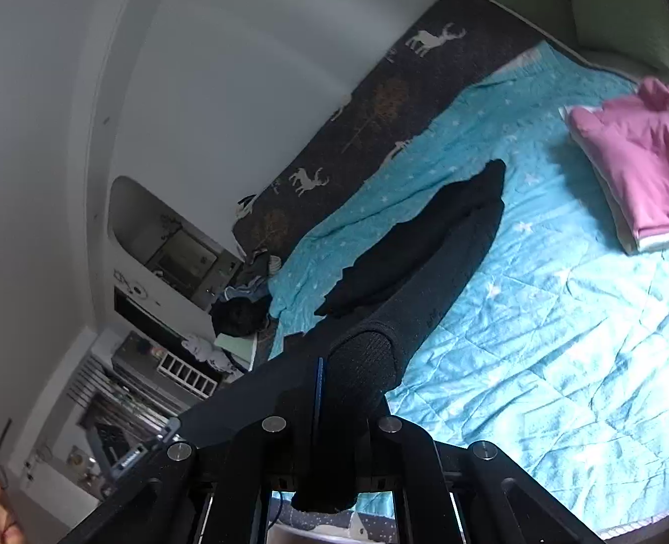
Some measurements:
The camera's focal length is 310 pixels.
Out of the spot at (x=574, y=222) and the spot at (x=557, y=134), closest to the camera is the spot at (x=574, y=222).
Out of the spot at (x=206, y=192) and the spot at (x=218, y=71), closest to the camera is the spot at (x=218, y=71).
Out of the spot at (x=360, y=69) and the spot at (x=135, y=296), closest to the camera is the spot at (x=360, y=69).
